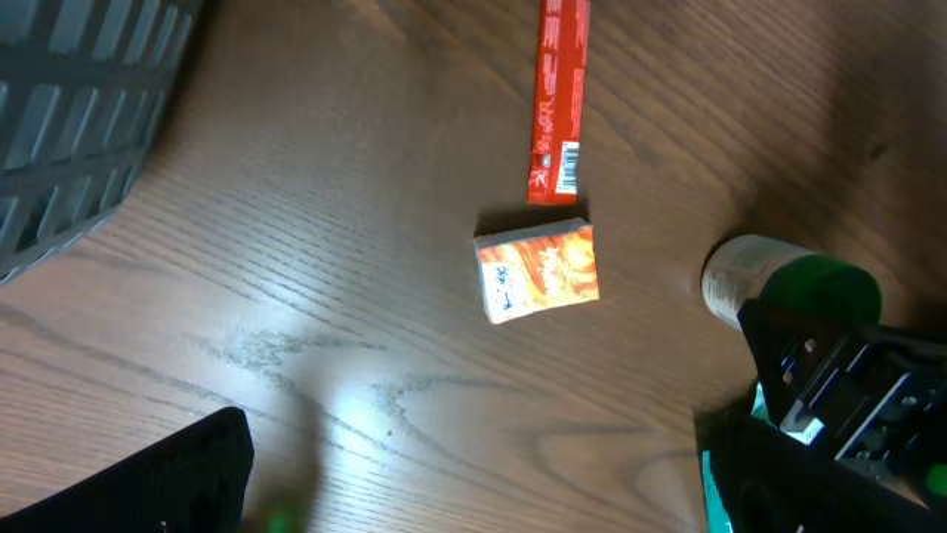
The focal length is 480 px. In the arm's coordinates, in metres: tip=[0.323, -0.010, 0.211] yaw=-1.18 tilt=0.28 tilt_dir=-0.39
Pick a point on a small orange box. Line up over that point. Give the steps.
Small orange box: pixel (537, 259)
Spot straight below the gripper: (405, 232)
Error right in the picture ≈ 0.078 m
Error up in the picture ≈ -0.014 m
Picture right, in the arm's axes = (cos(yaw), sin(yaw)) = (cos(-1.18), sin(-1.18)) = (0.381, -0.925)
Picture up, in the arm's axes = (-sin(yaw), cos(yaw)) = (0.925, 0.381)
Move = error right × picture right + error up × picture up = 0.078 × (0.381, -0.925) + (-0.014) × (0.925, 0.381) = (0.017, -0.077) m
New position = tip + move = (0.323, -0.010) + (0.017, -0.077) = (0.340, -0.087) m
Distance to move = √(0.017² + (-0.077)²) = 0.079 m
Lined up before the move (within 0.02 m)? 0.079 ≥ 0.02, so no
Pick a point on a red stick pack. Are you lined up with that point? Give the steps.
Red stick pack: pixel (554, 116)
Spot straight below the gripper: (405, 232)
Error right in the picture ≈ 0.091 m
Error up in the picture ≈ 0.072 m
Picture right, in the arm's axes = (cos(yaw), sin(yaw)) = (cos(-1.18), sin(-1.18)) = (0.381, -0.925)
Picture up, in the arm's axes = (-sin(yaw), cos(yaw)) = (0.925, 0.381)
Move = error right × picture right + error up × picture up = 0.091 × (0.381, -0.925) + 0.072 × (0.925, 0.381) = (0.101, -0.057) m
New position = tip + move = (0.323, -0.010) + (0.101, -0.057) = (0.424, -0.067) m
Distance to move = √(0.101² + (-0.057)²) = 0.116 m
Lined up (within 0.02 m)? 0.116 ≥ 0.02, so no
